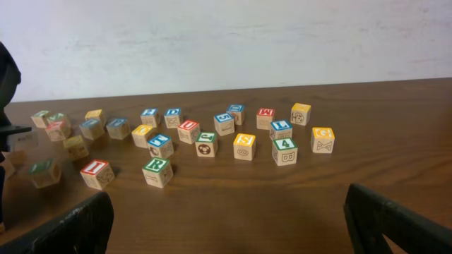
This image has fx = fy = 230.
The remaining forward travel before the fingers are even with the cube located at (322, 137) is 24.6cm.
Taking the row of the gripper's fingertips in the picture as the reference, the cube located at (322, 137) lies above it.
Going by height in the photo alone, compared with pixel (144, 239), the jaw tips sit higher.
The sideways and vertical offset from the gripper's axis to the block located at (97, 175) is 18.2cm to the left and 13.0cm down.
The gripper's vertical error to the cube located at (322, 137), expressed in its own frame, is 9.3cm down.
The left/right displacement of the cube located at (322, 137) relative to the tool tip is 15.2cm to the right.
